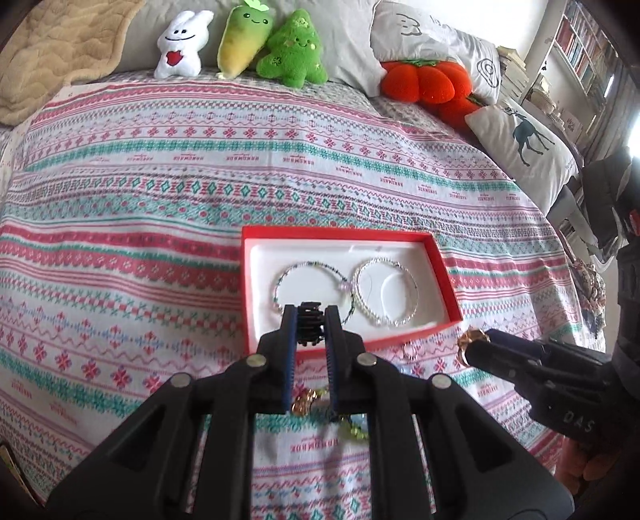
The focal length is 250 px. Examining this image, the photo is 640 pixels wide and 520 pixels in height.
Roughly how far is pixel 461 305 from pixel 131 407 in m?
0.343

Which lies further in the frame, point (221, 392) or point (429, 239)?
point (429, 239)

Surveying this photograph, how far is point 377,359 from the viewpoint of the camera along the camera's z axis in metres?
0.077

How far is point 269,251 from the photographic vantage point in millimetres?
188

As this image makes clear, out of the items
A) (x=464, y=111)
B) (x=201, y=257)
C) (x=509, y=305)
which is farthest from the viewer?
(x=464, y=111)

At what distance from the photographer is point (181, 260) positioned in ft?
0.649

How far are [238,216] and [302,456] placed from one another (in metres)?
0.222

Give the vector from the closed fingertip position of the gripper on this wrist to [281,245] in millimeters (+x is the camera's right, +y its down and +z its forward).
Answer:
(-21, -40, 61)

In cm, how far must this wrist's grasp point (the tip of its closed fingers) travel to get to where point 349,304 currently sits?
6.6

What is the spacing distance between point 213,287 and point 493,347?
0.218 metres

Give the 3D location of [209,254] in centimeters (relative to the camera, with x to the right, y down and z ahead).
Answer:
(-9.1, 0.2, 21.2)

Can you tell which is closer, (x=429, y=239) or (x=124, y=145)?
(x=429, y=239)

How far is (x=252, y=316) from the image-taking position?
157 mm

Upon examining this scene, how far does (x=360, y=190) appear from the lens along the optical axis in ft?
1.021

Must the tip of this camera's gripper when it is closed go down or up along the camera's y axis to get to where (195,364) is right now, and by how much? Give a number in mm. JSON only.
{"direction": "down", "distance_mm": 50}

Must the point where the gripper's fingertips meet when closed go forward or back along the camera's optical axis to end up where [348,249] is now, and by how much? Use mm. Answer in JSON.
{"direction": "forward", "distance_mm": 79}

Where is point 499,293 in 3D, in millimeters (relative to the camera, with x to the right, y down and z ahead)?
(287, 62, 288)

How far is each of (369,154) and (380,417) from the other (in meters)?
0.360

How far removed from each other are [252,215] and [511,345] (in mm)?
252

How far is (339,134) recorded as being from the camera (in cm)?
34.5

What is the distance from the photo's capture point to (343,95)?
522mm

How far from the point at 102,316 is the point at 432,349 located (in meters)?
0.307

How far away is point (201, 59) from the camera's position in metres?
0.393

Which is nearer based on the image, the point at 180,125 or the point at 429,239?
the point at 429,239

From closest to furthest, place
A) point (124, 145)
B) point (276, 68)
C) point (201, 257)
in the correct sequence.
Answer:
point (201, 257)
point (124, 145)
point (276, 68)

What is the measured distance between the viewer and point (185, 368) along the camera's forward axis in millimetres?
153

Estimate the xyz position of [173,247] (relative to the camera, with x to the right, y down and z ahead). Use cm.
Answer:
(-12.2, -0.5, 19.7)
